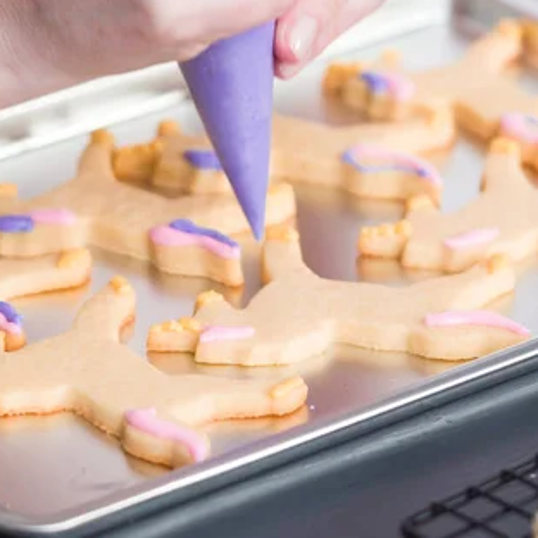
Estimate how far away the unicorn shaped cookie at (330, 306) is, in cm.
70.3
